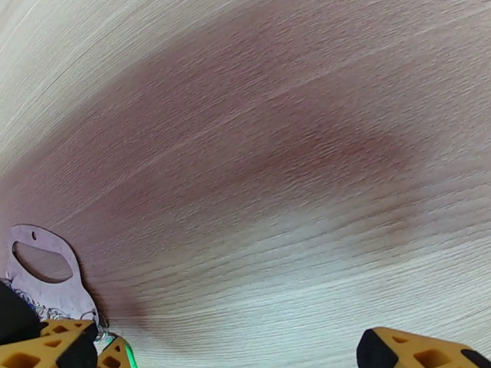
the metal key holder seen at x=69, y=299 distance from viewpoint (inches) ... 8.9
